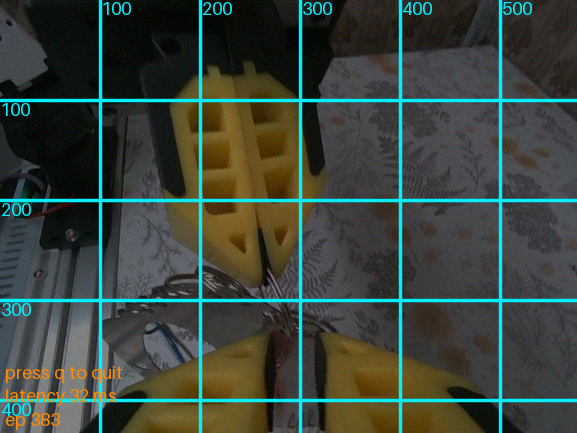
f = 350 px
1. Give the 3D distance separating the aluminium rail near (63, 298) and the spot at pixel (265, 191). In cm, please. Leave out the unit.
34.9
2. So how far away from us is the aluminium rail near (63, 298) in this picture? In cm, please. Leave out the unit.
35.7
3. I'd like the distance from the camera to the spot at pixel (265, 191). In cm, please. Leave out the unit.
10.7
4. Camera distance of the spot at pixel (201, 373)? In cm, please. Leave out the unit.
7.1
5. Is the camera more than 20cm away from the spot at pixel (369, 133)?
Yes
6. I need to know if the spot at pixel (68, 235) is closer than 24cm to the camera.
No
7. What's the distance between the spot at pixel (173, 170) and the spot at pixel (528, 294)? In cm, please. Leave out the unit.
41.6
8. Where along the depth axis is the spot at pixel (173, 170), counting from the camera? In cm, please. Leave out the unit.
9.8
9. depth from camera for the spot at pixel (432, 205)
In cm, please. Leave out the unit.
45.0
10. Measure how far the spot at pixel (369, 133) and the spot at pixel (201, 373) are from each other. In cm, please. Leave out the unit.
50.5
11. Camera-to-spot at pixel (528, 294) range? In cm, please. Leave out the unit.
37.8
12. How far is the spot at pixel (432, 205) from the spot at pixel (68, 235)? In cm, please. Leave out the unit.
43.2
